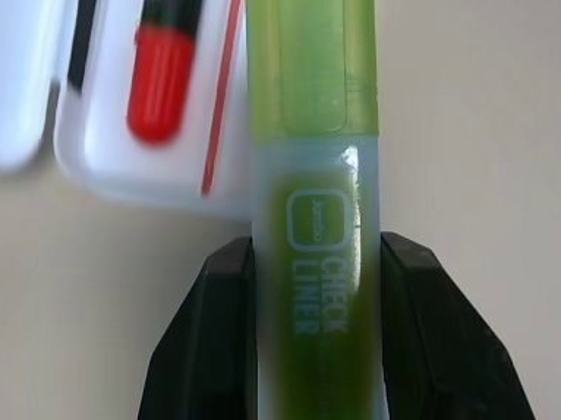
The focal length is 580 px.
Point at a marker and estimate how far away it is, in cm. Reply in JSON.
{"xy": [166, 35], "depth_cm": 17.6}
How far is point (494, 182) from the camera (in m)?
0.175
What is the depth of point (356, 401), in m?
0.111
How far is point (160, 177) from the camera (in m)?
0.187
